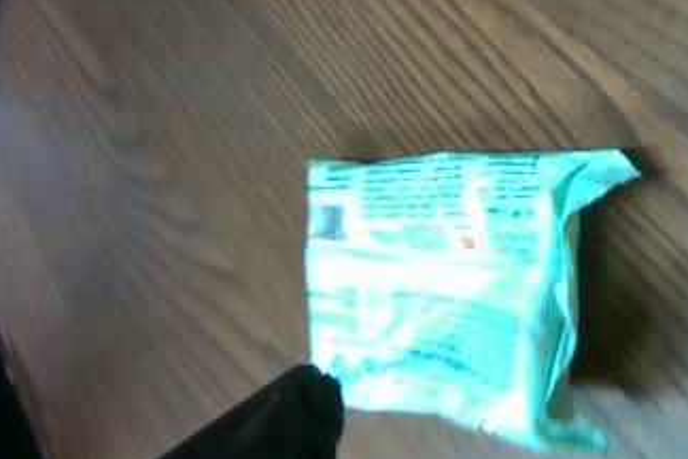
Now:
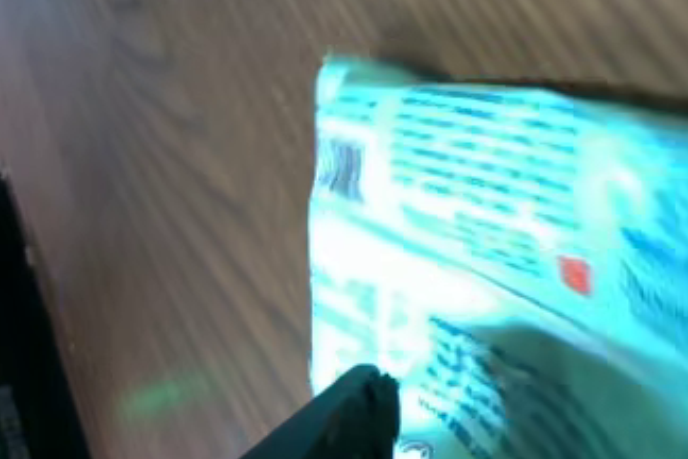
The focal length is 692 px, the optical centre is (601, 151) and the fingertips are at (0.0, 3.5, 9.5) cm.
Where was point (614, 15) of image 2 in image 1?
[481, 115]
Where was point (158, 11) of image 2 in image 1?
[163, 144]
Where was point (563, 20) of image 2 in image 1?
[454, 120]
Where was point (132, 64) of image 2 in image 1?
[137, 187]
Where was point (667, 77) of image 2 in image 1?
[510, 144]
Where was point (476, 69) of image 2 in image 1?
[406, 153]
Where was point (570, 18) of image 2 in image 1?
[458, 118]
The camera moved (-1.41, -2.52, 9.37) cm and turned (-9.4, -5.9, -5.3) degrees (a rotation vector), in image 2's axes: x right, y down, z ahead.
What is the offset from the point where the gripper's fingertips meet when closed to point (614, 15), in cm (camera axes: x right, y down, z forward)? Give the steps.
In image 1: (481, 115)
Lens distortion: small
Corrected for the turn = (481, 115) rotated by (9.4, 5.9, 5.3) degrees = (561, -8)
Parallax in x = 561 − 614 = -53 px
Pixels from centre = 561 − 601 = -40 px
Depth = (focal length × move right − pixels from centre × move ahead) / parallax = (692 × (-1.41) − (-40) × 9.37) / (-53) = (-975.72 − (-374.8)) / (-53) = -600.92 / (-53) = 11.3 cm
Right of the camera = (x − centre x) × depth / focal length = (614 − 601) × 11.3 / 692 = 0.2 cm
Down from the camera = (y − centre y) × depth / focal length = (15 − 151) × 11.3 / 692 = -2.2 cm
From the fingertips = (right, down, depth) − fingertips = (0.2, -2.2, 11.3) − (0.0, 3.5, 9.5) = (0.2, -5.7, 1.8) cm
If I closed now, would that point be between the fingertips? no
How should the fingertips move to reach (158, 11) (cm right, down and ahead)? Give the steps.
In image 1: (163, 144)
Lens distortion: small
Corrected for the turn = (163, 144) rotated by (9.4, 5.9, 5.3) degrees = (257, -3)
Parallax in x = 257 − 158 = 99 px
Pixels from centre = 257 − 601 = -344 px
Depth = (focal length × move right − pixels from centre × move ahead) / parallax = (692 × (-1.41) − (-344) × 9.37) / 99 = (-975.72 − (-3223.28)) / 99 = 2247.56 / 99 = 22.7 cm
Right of the camera ≈ -14.8 cm
Down from the camera ≈ -4.6 cm
From the fingertips = (right, down, depth) − fingertips = (-14.8, -4.6, 22.7) − (0.0, 3.5, 9.5) = (-14.8, -8.1, 13.2) cm
If I closed now, would that point be between the fingertips? no
